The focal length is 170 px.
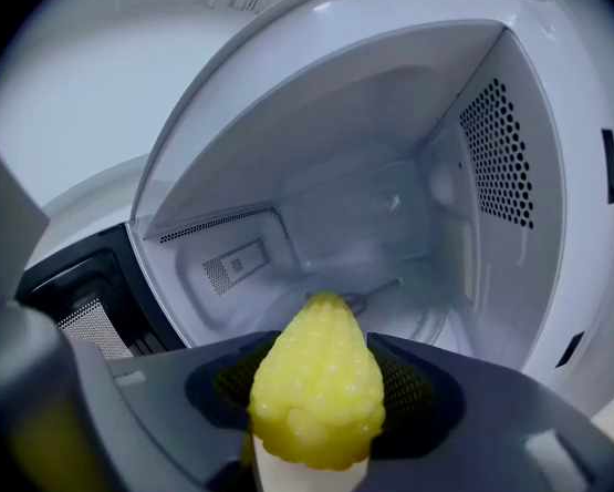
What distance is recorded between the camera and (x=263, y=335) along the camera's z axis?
8.3cm

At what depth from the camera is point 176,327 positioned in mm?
170

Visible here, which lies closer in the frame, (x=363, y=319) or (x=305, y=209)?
(x=363, y=319)

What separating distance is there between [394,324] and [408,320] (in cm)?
1.6

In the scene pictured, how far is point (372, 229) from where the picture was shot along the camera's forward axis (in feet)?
1.009

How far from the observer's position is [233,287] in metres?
0.271

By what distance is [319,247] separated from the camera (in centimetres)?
37.6

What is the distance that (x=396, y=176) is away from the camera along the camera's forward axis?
253 millimetres

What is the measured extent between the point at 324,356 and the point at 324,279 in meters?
0.263

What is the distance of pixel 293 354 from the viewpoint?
0.224ft

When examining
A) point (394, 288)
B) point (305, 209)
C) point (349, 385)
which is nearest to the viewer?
point (349, 385)

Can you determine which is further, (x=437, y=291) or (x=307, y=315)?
(x=437, y=291)

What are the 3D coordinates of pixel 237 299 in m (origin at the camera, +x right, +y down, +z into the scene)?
(-0.119, 0.089, 0.267)

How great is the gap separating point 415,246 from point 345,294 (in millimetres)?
154

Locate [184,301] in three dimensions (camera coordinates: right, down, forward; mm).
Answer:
(-153, 66, 178)

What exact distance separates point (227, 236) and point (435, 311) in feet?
1.022

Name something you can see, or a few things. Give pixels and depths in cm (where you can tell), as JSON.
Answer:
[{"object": "open microwave", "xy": [491, 198]}, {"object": "corn", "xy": [316, 380], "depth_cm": 5.6}]

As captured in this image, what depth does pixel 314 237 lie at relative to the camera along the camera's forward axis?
0.374 m
